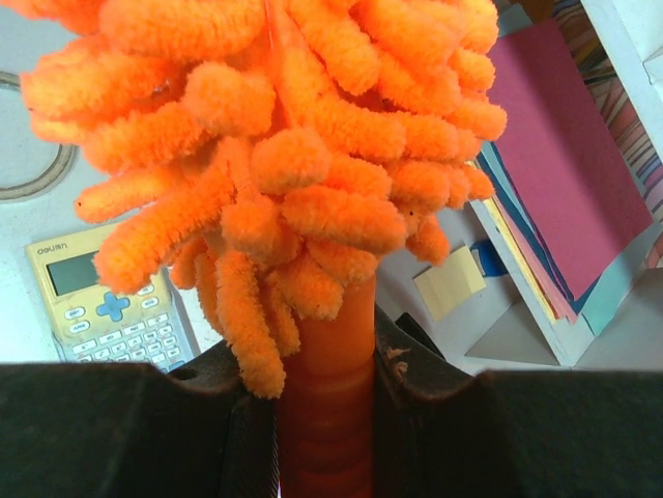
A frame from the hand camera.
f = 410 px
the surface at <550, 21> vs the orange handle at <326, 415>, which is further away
Of the pair the surface at <550, 21> and the orange handle at <326, 415>, the one farther out is the surface at <550, 21>.
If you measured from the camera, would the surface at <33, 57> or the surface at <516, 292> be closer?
Between the surface at <33, 57> and the surface at <516, 292>, the one closer to the camera is the surface at <33, 57>.
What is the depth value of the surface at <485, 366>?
The depth at the surface at <485, 366> is 41.2 centimeters.
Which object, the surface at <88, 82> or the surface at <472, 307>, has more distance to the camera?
Measured from the camera, the farther of the surface at <88, 82> and the surface at <472, 307> is the surface at <472, 307>.
